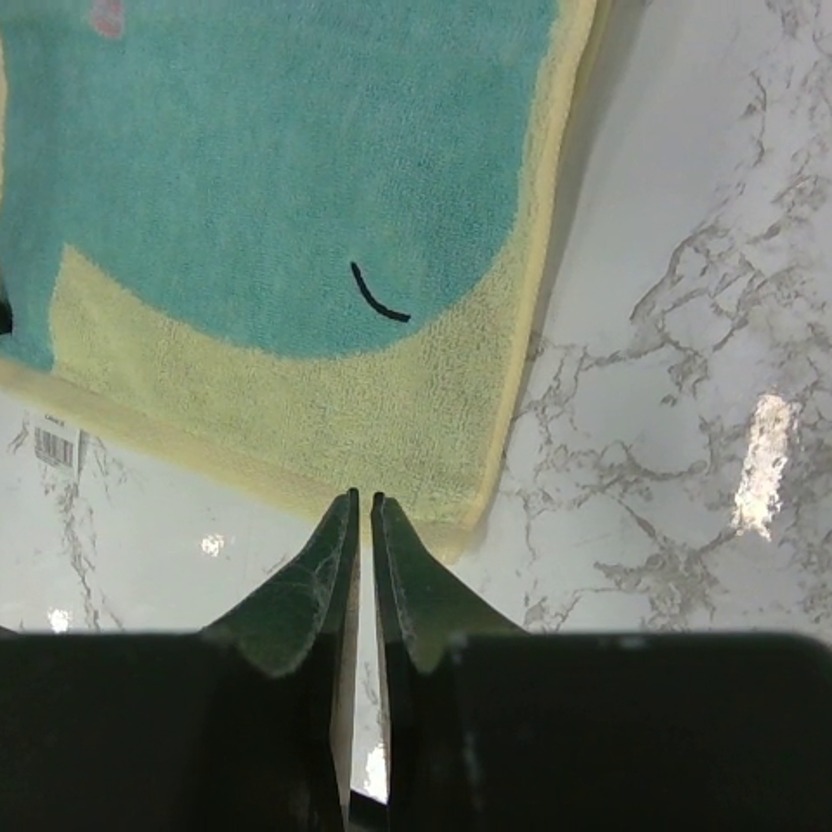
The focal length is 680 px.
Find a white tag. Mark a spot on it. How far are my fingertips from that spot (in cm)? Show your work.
Where the fingertips would meet: pixel (364, 512), depth ~ 14.9 cm
White tag: pixel (54, 441), depth ~ 30.6 cm
Forward = object depth - fingertip depth = 30.6 - 14.9 = 15.7 cm
Right of the fingertips ~ -14.2 cm
Down from the fingertips ~ -1.0 cm
Total distance = sqrt(forward**2 + right**2 + down**2) = sqrt(15.7**2 + (-14.2)**2 + (-1.0)**2) = 21.2 cm
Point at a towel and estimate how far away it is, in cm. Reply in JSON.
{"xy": [269, 212], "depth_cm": 24.0}
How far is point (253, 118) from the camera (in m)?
0.239
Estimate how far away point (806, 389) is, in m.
0.183
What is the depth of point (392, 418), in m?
0.235
